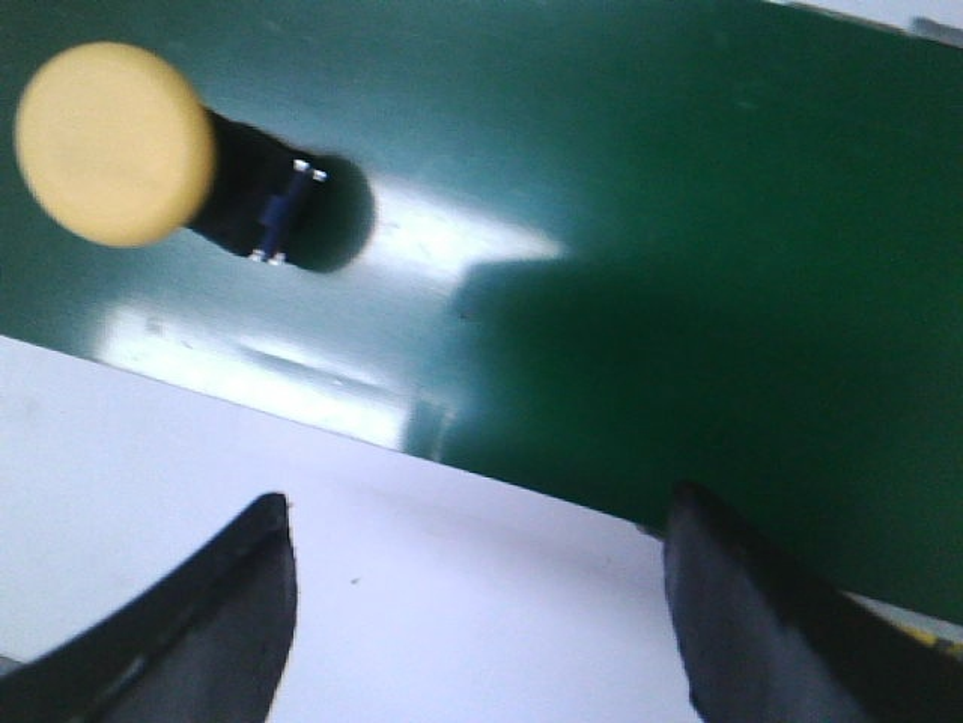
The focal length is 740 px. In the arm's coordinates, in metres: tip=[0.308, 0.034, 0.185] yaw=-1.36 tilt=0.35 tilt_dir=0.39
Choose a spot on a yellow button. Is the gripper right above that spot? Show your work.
Yellow button: at (115, 134)
Spot straight below the gripper: (515, 449)
Error right in the image ~ -0.072 m
Error up in the image ~ 0.074 m
Image right, in the arm's axes = (cos(yaw), sin(yaw)) = (cos(-1.36), sin(-1.36)) = (0.209, -0.978)
Image up, in the arm's axes = (-sin(yaw), cos(yaw)) = (0.978, 0.209)
Move = error right * image right + error up * image up = -0.072 * (0.209, -0.978) + 0.074 * (0.978, 0.209) = (0.057, 0.086) m
Target = tip + move = (0.308, 0.034) + (0.057, 0.086) = (0.365, 0.120) m
Length of the move = sqrt(0.057**2 + 0.086**2) = 0.103 m
Lined up (within 0.02 m)? 0.103 >= 0.02, so no
